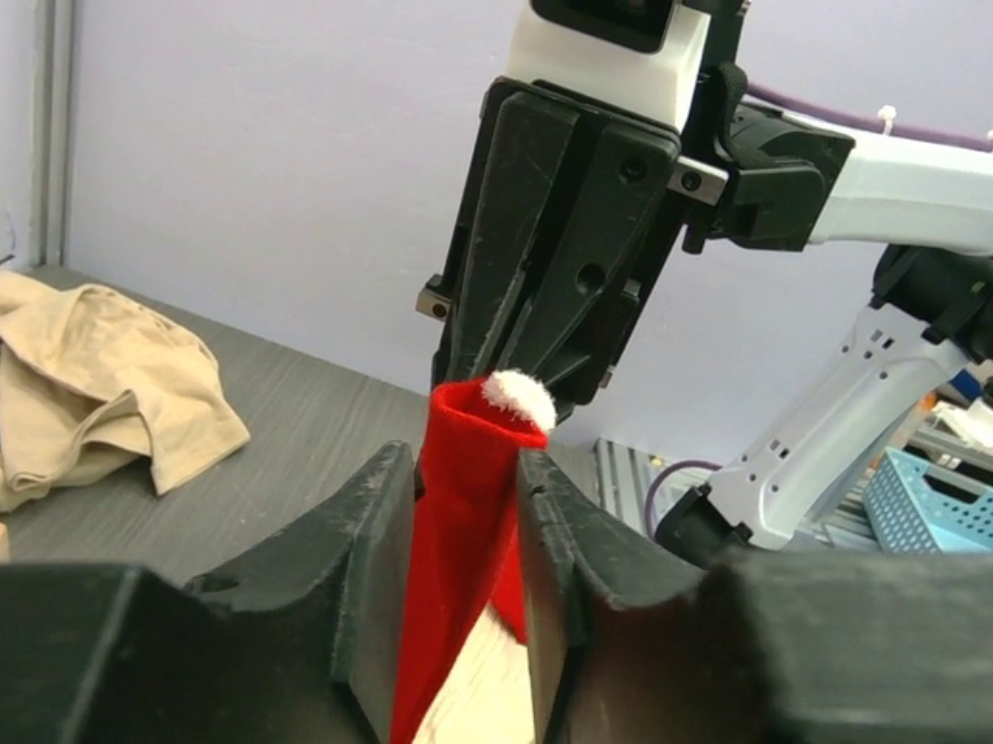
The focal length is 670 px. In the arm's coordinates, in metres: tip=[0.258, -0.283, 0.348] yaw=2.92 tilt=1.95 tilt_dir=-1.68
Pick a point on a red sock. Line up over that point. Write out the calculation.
Red sock: at (456, 558)
Where the gripper would land: below the image
Offset right in the image ≈ 0.005 m
Offset up in the image ≈ -0.008 m (measured in the arm's xy plane; from this camera angle, the point appears above the landing spot)
Image right, in the arm's axes = (cos(yaw), sin(yaw)) = (cos(2.92), sin(2.92)) = (-0.976, 0.220)
Image up, in the arm's axes = (-sin(yaw), cos(yaw)) = (-0.220, -0.976)
Move = offset right * image right + offset up * image up = 0.005 * (-0.976, 0.220) + (-0.008) * (-0.220, -0.976) = (-0.003, 0.009) m
Goal = tip + move = (0.258, -0.283) + (-0.003, 0.009) = (0.255, -0.274) m
Length of the move = sqrt((-0.003)^2 + 0.009^2) = 0.009 m
Lined up before the move (within 0.02 m)? 0.009 < 0.02, so yes
